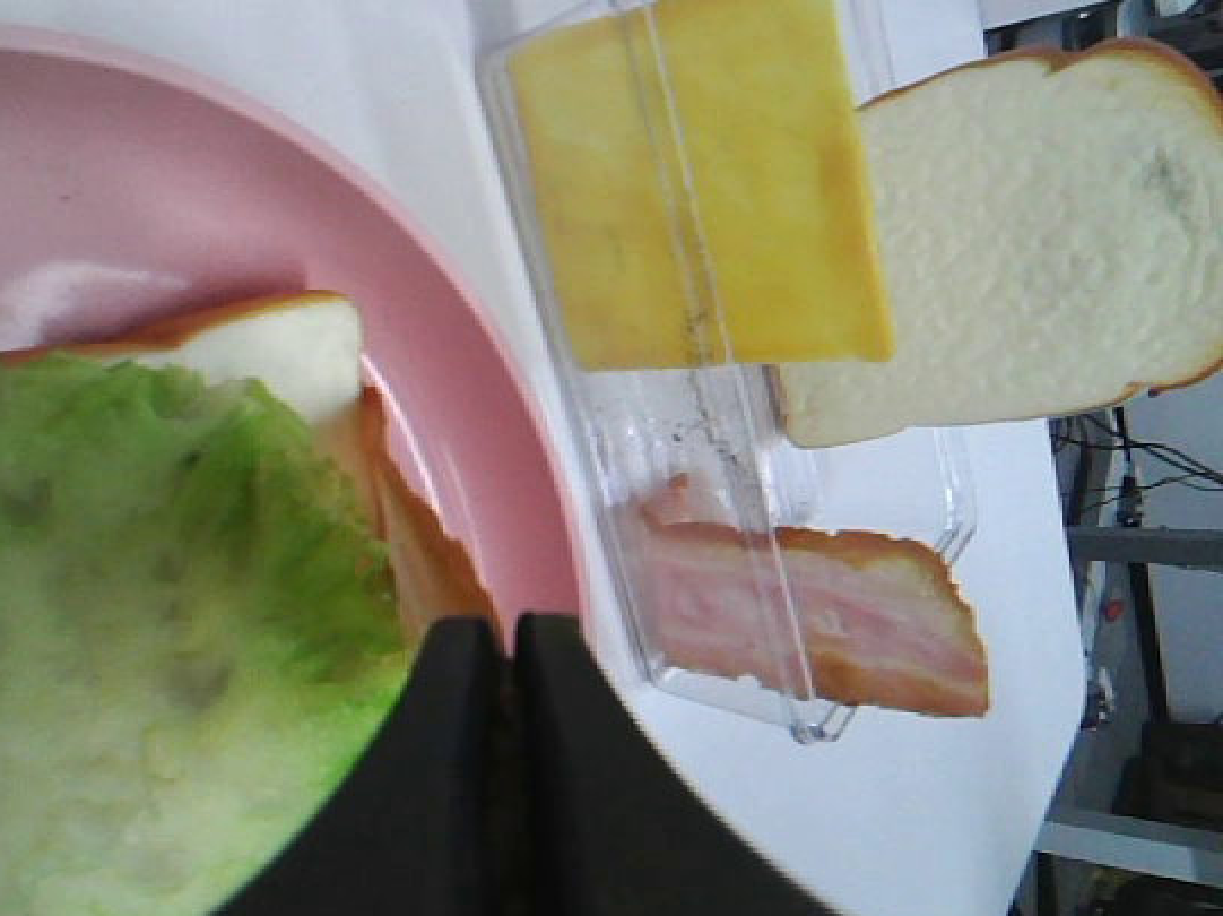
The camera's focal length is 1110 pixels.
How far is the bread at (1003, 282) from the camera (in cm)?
31.0
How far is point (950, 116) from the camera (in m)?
0.30
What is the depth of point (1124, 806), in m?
3.33
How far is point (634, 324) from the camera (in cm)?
26.3
